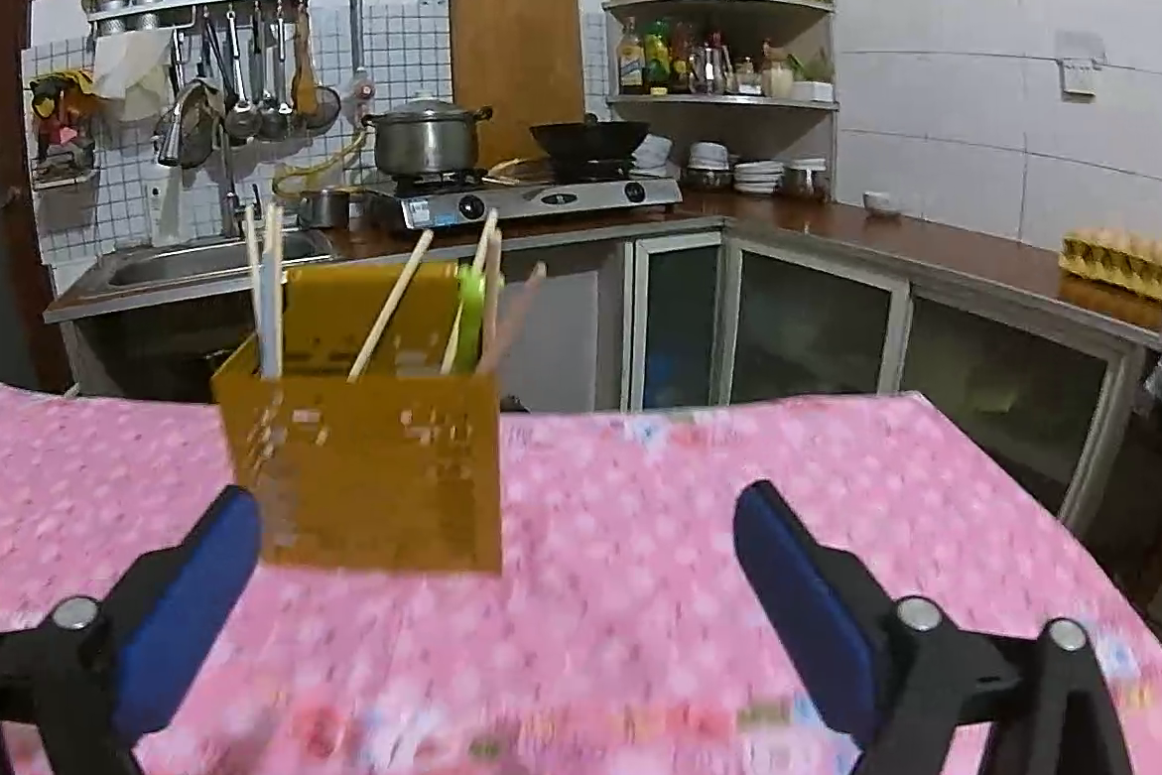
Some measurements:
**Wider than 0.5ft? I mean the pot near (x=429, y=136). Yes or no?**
Yes.

